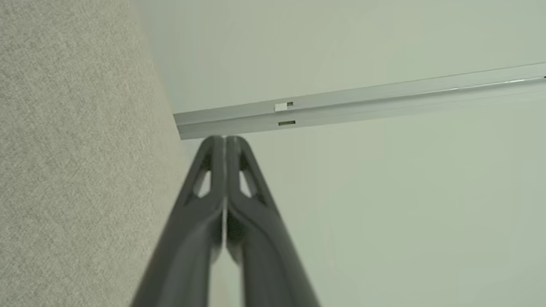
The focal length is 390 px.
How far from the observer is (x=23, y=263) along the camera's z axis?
0.579 feet

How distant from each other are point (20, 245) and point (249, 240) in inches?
6.34

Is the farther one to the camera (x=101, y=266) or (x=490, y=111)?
(x=490, y=111)

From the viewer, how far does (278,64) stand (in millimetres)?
724

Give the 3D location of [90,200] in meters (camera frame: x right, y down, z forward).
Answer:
(-0.118, 0.031, 0.238)

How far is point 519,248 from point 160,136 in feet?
2.995

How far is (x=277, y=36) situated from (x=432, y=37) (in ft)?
0.853

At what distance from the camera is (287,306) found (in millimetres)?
60

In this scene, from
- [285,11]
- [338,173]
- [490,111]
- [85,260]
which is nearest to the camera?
[85,260]

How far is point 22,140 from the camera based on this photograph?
18.0 centimetres

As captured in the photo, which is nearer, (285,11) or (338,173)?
(285,11)

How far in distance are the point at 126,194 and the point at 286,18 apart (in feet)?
1.613

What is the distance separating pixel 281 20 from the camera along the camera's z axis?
2.214 feet

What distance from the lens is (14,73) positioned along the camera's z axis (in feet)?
0.581

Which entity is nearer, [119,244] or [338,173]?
[119,244]

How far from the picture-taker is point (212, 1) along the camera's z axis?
652 mm

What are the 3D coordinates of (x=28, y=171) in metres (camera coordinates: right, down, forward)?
(-0.127, 0.010, 0.184)

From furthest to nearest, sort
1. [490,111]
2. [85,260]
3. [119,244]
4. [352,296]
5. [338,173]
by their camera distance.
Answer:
[352,296] → [338,173] → [490,111] → [119,244] → [85,260]

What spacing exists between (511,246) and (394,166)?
0.356m

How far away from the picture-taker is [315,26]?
2.236 ft

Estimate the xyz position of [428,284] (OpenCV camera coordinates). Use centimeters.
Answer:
(38.6, 32.6, 105.4)

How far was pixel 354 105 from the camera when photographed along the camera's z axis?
77.2cm

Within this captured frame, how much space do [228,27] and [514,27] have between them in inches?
18.47
